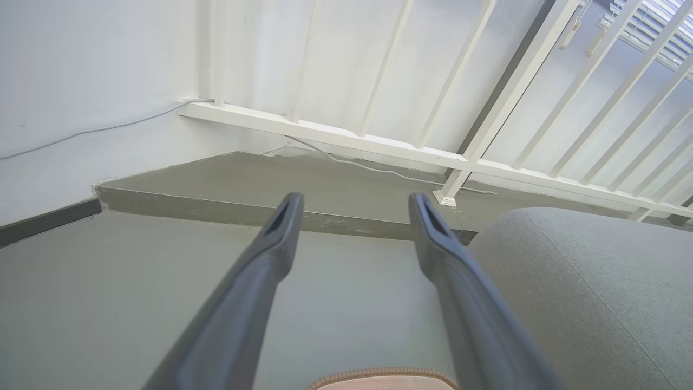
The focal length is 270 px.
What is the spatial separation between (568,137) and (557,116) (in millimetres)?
192

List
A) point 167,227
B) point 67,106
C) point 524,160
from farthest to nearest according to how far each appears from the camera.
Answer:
1. point 524,160
2. point 167,227
3. point 67,106

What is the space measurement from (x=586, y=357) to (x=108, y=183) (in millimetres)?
952

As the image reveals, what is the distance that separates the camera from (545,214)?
538 mm

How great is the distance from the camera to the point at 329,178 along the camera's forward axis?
0.849 m

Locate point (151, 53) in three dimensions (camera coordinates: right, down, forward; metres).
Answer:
(-0.380, -0.261, 0.503)

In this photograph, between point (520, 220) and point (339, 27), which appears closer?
point (520, 220)

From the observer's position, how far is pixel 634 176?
1013 mm

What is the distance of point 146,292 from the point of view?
49.8cm

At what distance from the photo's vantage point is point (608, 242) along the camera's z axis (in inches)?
18.85

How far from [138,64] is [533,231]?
83.8cm

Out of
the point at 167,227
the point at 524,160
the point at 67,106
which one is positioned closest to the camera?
the point at 67,106

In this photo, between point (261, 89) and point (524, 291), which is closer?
point (524, 291)

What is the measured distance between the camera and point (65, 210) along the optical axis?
1.743ft

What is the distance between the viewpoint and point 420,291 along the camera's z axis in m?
0.693

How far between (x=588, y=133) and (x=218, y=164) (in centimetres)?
116.2

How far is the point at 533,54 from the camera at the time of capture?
667 mm

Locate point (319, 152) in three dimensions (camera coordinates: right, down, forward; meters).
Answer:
(-0.094, -0.123, 0.949)

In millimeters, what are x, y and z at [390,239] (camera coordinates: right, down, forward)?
(137, 161, 809)

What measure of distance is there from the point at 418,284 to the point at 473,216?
1.179 ft

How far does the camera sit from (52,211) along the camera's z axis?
1.682 feet

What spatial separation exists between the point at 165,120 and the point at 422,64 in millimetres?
749

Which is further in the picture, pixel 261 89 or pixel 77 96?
pixel 261 89
